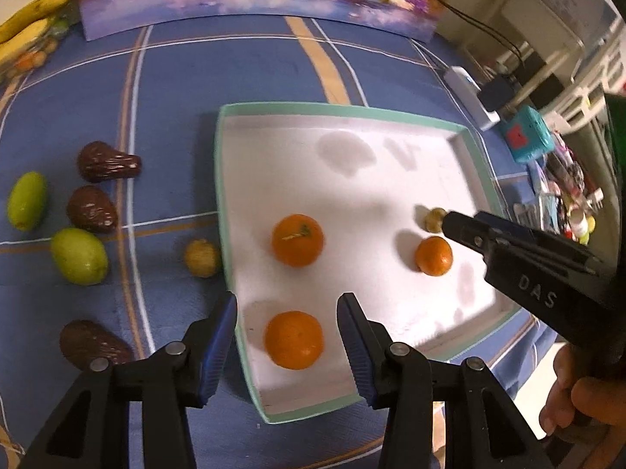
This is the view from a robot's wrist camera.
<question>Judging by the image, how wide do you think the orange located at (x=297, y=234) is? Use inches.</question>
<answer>1.4 inches</answer>
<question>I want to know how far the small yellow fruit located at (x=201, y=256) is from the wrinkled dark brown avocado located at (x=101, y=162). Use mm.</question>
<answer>110 millimeters</answer>
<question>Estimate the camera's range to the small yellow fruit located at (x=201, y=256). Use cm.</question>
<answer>16.3 centimeters</answer>
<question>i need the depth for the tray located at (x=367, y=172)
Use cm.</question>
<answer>23.2 centimeters</answer>
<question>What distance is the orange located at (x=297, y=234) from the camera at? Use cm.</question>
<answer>16.7 centimeters</answer>
